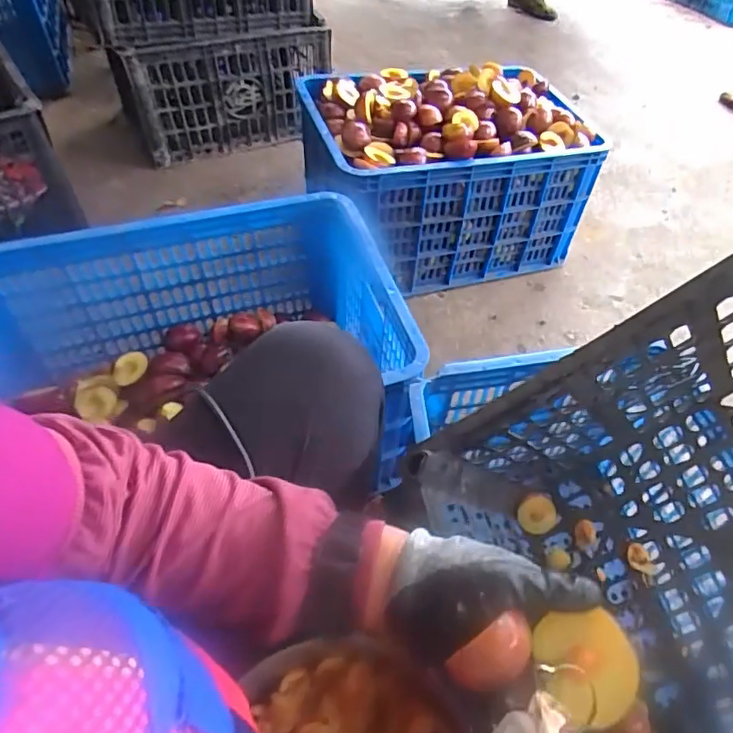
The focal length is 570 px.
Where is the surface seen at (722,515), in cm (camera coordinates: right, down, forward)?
(40.0, 16.5, 60.5)

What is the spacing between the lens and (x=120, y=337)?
3.085 ft

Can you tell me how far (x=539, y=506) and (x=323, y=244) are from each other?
1.607 ft

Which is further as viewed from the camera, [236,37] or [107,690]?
[236,37]

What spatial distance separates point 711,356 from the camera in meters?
0.54

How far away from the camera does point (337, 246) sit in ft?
2.86

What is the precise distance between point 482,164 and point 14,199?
0.89m

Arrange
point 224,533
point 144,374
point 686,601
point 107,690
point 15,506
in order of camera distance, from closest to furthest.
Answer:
1. point 107,690
2. point 15,506
3. point 224,533
4. point 686,601
5. point 144,374

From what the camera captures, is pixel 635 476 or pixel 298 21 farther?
pixel 298 21

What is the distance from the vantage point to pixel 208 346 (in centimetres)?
96.4

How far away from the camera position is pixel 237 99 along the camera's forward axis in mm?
1397

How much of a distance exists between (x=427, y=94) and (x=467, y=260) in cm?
31.6

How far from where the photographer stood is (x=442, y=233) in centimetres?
102.2

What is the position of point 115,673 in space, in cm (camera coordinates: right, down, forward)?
(-9.8, 12.1, 26.1)

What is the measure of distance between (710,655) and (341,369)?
481 millimetres

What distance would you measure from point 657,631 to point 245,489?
49.1cm

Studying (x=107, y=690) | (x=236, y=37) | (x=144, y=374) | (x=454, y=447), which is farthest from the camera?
(x=236, y=37)

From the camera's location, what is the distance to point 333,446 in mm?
553

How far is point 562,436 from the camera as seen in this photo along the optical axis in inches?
24.22

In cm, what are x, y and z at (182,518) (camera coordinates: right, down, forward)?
(-10.5, 8.6, 36.7)

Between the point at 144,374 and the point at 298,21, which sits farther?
the point at 298,21

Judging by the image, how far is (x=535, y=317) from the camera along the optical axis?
1.22m

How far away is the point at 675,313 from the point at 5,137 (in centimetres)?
114.3
